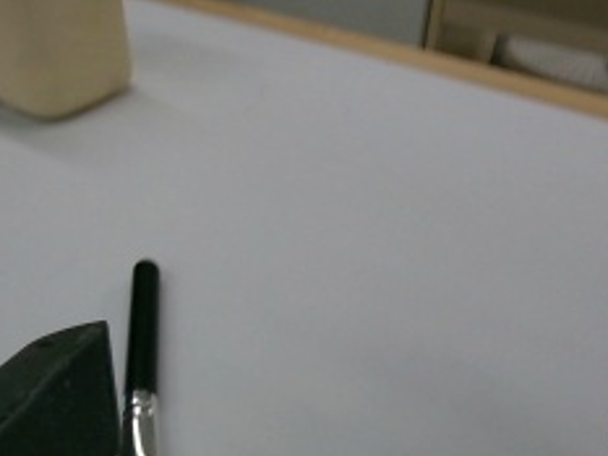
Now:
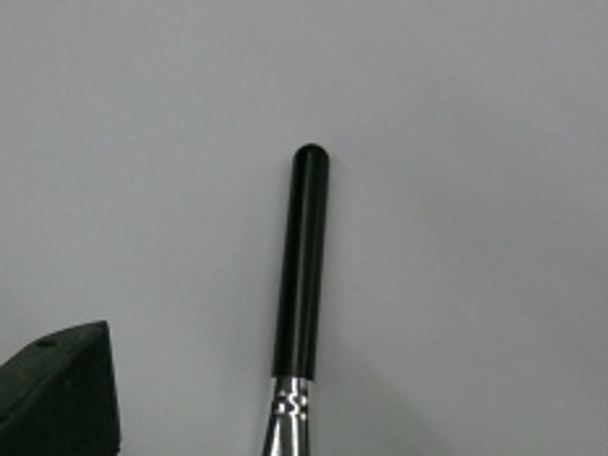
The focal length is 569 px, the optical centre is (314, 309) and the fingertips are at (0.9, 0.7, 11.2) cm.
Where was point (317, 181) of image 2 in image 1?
[151, 281]
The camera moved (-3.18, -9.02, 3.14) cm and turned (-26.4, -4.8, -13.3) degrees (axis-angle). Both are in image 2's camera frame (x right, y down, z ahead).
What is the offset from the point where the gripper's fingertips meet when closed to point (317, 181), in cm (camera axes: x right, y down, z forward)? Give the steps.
Same point in image 1: (151, 281)
Lens distortion: small
With the camera's turn undone = (151, 281) rotated by (26.4, 4.8, 13.3) degrees = (226, -42)
Disparity in y = -42 − 181 = -223 px
Pixels from centre = -42 − 309 = -351 px
Depth = (focal length × move down − pixels from centre × move ahead) ÷ disparity = (569 × (-9.02) − (-351) × 3.14) ÷ (-223) = (-5132.38 − (-1102.14)) ÷ (-223) = -4030.24 ÷ (-223) = 18.1 cm
Right of the camera = (x − centre x) × depth ÷ focal length = (317 − 314) × 18.1 ÷ 569 = 0.1 cm
Down from the camera = (y − centre y) × depth ÷ focal length = (181 − 309) × 18.1 ÷ 569 = -4.1 cm
Offset = (right, down, depth) − fingertips = (0.1, -4.1, 18.1) − (0.9, 0.7, 11.2) = (-0.8, -4.8, 6.9) cm
Is that point where the fingertips would close? no
